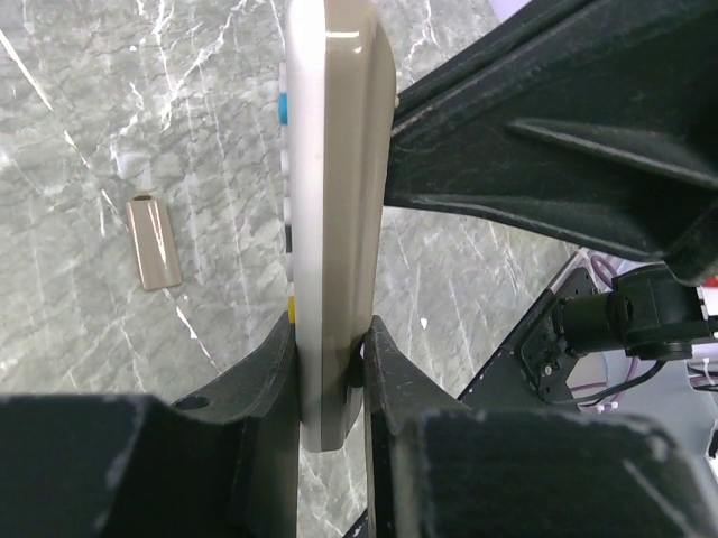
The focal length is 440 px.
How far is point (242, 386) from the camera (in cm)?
8.5
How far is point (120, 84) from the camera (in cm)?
28.9
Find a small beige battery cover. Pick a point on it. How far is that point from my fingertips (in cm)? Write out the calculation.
Where the fingertips would meet: at (340, 324), depth ≈ 14.9 cm
Small beige battery cover: at (155, 252), depth ≈ 27.0 cm
Ahead = object depth - fingertip depth = 27.0 - 14.9 = 12.1 cm
Right of the fingertips ≈ -11.9 cm
Down from the fingertips ≈ -2.9 cm
Distance = sqrt(ahead^2 + right^2 + down^2) = sqrt(12.1^2 + (-11.9)^2 + (-2.9)^2) = 17.2 cm
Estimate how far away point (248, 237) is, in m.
0.314
